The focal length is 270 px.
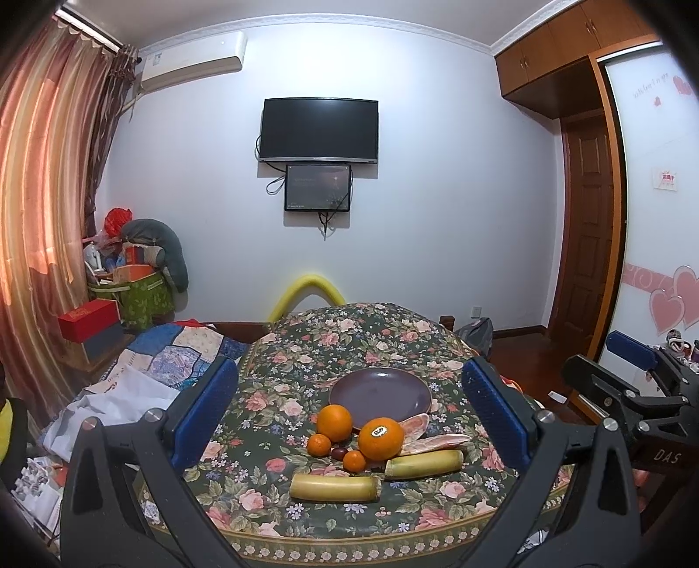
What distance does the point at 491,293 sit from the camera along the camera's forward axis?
6.366ft

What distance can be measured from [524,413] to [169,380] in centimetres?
92.6

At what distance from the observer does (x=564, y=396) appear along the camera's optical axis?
116.8 centimetres

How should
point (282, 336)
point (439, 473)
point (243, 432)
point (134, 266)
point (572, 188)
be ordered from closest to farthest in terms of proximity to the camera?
point (439, 473)
point (243, 432)
point (282, 336)
point (134, 266)
point (572, 188)

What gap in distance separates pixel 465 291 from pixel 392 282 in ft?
1.928

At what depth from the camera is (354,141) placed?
1.495 metres

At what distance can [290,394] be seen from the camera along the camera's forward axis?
0.487m

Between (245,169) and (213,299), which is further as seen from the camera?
(213,299)

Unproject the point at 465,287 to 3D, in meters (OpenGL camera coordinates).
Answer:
(0.874, -0.041, -1.895)

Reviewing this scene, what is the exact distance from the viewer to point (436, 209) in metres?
1.723

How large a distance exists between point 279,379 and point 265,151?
4.586 feet

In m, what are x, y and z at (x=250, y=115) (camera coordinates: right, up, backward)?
(-0.655, 1.090, -1.430)

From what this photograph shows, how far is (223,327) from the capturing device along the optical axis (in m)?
1.092

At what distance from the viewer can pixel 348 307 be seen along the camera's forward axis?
37.97 inches

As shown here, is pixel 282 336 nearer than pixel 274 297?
Yes

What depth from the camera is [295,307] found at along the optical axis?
5.729ft

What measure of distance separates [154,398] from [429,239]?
1742 millimetres
